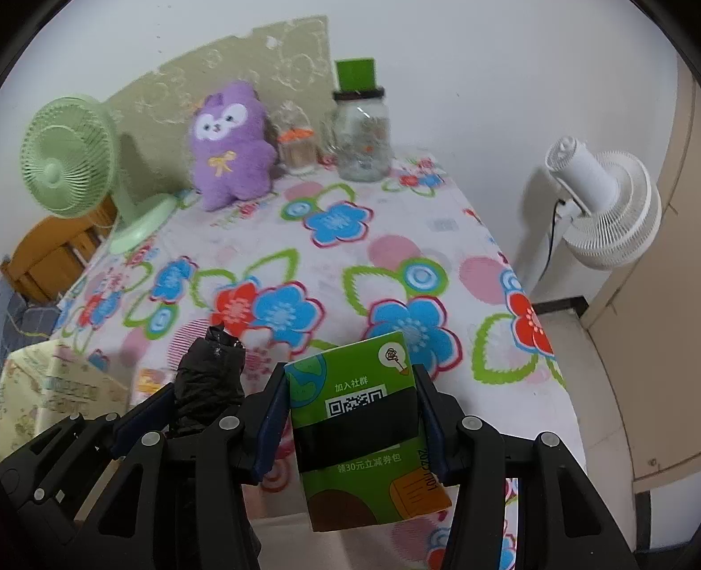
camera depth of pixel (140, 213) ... 42 centimetres.
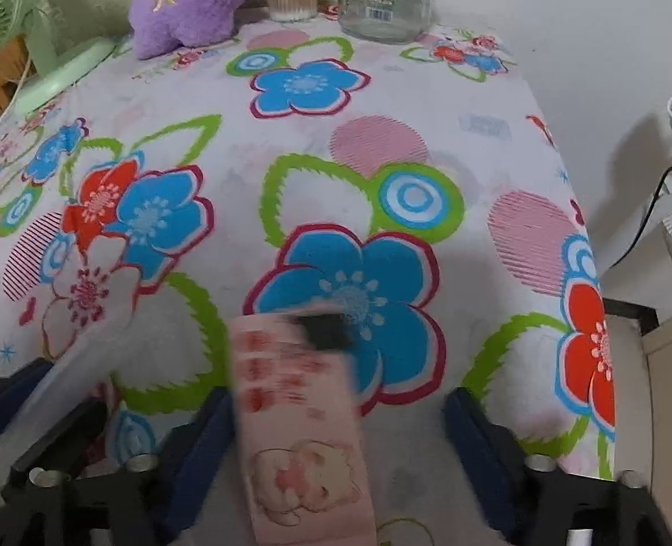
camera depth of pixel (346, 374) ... 11 centimetres.
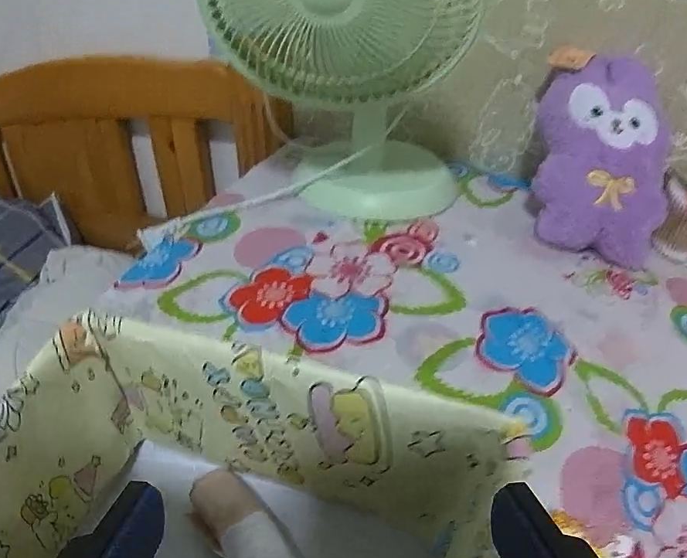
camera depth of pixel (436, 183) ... 48 centimetres.
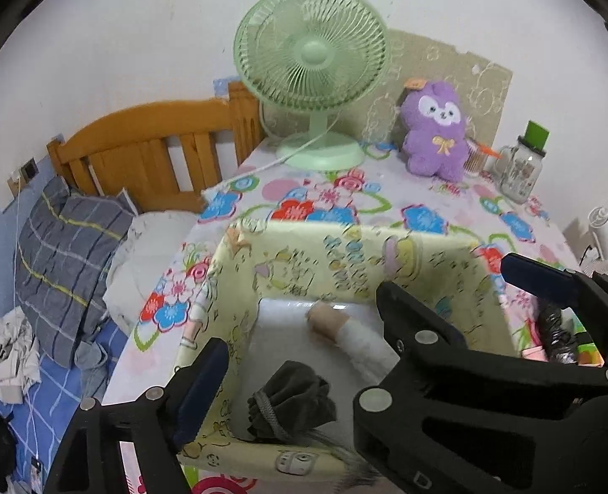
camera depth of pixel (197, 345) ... 13 centimetres.
